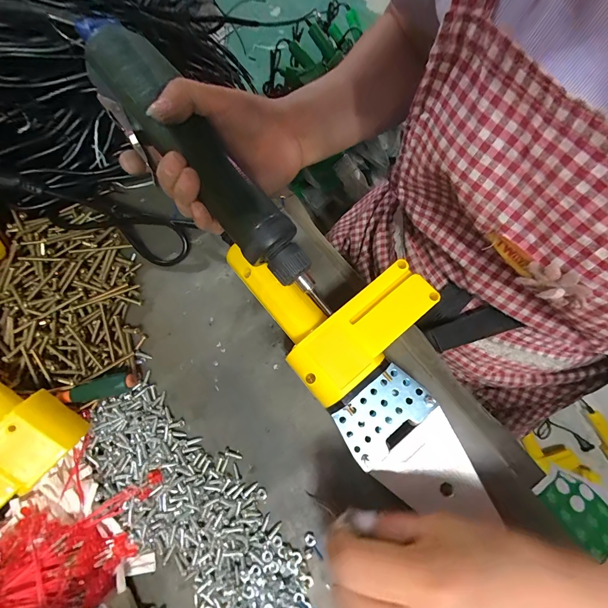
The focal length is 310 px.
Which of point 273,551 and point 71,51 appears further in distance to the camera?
point 71,51

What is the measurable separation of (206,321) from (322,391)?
0.128 m

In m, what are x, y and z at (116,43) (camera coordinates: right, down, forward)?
(-0.122, -0.170, 0.202)

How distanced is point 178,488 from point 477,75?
335mm

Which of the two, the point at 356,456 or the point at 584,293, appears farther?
the point at 356,456

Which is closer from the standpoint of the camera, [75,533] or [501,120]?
[501,120]

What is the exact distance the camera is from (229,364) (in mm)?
268

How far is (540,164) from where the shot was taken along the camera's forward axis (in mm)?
168

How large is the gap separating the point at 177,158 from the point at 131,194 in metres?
0.168

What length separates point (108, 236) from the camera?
0.311 m

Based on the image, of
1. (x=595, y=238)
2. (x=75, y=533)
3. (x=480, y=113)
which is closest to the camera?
(x=595, y=238)

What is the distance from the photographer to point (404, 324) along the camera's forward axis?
8.66 inches

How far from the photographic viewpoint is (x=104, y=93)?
0.212 meters

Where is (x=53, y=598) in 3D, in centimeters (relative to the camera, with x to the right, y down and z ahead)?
(-15.9, 18.7, 19.7)

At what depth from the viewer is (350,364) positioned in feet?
0.702

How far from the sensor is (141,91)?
0.208 metres

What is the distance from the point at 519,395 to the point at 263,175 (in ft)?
1.161

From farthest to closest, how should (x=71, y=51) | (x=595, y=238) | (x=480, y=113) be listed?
(x=71, y=51), (x=480, y=113), (x=595, y=238)

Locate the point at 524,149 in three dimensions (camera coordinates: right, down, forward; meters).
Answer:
(0.122, -0.086, 0.172)

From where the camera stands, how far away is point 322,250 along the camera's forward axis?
30.1 cm

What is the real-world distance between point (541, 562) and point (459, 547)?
3.9 centimetres

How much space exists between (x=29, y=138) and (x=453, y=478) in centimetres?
46.2

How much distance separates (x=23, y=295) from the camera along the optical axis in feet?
0.905
